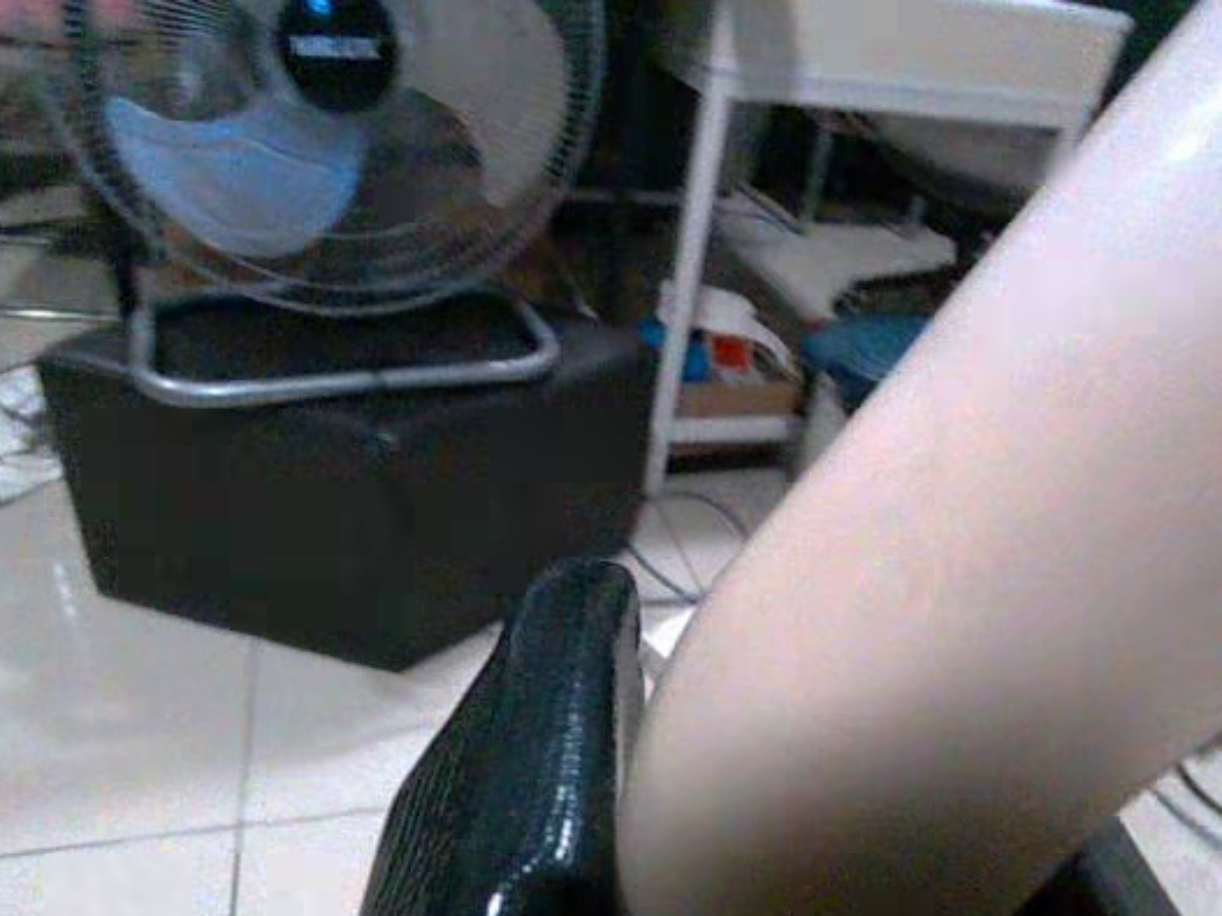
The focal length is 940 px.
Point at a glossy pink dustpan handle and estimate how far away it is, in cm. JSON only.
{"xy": [1093, 525], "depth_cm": 6.2}
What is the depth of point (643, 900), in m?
0.06
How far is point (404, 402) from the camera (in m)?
0.82
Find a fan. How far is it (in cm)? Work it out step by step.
Position in the image: (342, 137)
Edge pixels: (96, 184), (566, 184)
Apparent size = 566 − 96 = 470 px
Real size ≈ 37.1 cm
Depth = focal length × real size ÷ apparent size = 940 × 37.1 ÷ 470 = 74.2 cm
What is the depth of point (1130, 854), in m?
0.07
